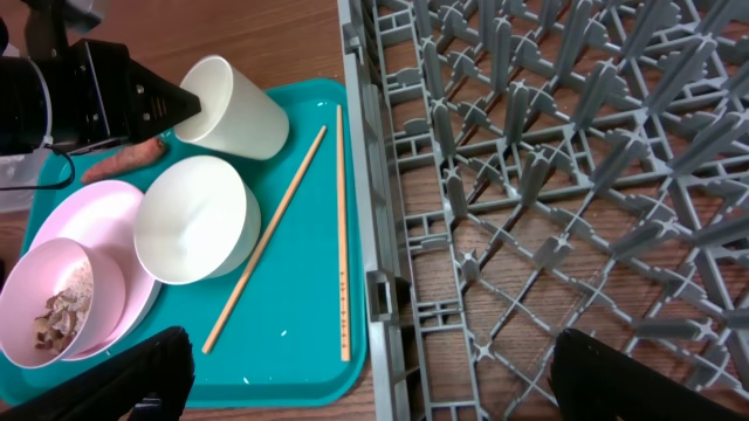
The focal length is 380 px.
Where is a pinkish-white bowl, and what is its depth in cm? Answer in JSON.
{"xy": [42, 269], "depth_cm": 39.3}
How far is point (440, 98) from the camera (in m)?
0.330
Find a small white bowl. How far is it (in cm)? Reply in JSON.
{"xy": [199, 212], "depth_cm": 38.2}
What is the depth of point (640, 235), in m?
0.230
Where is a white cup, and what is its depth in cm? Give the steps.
Location: (240, 124)
Opposite edges: (198, 98), (288, 122)
Size in the image = √((288 − 198)² + (122 − 98)²) = 93 px
Physical size ≈ 8.3 cm
Distance from the camera = focal length × physical size / size in the image = 380 × 8.3 / 93 = 33.9 cm
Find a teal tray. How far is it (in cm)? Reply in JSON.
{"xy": [266, 368], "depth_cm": 32.8}
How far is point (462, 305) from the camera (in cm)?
28.5
